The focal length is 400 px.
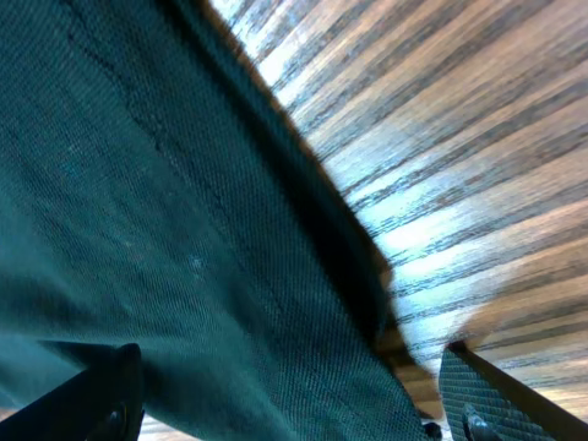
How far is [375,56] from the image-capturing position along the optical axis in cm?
5.7

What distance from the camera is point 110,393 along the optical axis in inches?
3.04

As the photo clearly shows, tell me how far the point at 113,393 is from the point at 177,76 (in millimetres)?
61

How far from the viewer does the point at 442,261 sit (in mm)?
77

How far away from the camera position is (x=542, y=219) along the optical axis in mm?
65

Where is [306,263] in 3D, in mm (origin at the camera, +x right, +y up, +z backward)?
(3, -9, -87)

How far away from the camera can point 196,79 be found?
6.9 cm

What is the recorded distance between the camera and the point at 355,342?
0.096 m

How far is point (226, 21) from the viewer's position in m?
0.062

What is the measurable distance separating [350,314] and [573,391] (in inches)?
2.12

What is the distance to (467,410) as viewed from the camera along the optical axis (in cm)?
8.2

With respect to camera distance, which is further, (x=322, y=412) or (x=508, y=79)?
(x=322, y=412)

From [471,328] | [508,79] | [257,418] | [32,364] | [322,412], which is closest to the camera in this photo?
[508,79]

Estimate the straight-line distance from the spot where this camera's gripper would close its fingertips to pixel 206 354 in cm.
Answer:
4.2

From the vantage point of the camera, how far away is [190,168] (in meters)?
0.081

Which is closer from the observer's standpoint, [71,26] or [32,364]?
[71,26]

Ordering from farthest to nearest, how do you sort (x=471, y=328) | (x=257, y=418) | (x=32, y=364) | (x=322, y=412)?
1. (x=32, y=364)
2. (x=257, y=418)
3. (x=322, y=412)
4. (x=471, y=328)

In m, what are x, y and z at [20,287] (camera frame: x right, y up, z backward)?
(-0.096, -0.024, -0.141)

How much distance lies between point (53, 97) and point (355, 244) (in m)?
0.070

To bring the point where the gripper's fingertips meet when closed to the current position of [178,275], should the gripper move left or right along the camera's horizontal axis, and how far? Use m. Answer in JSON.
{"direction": "left", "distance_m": 0.032}

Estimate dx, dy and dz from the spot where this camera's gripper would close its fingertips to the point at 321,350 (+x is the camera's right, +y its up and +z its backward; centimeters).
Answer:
(0.5, 0.2, -0.4)

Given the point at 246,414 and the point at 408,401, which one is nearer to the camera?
the point at 408,401

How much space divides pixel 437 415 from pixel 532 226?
0.074 m

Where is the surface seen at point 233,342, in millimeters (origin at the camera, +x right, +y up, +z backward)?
(-17, -34, -111)

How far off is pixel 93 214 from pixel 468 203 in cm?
8.8

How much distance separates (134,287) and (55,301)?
40 mm

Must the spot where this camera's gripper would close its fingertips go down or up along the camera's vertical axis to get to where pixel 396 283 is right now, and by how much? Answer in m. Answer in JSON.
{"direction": "up", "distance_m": 0.021}
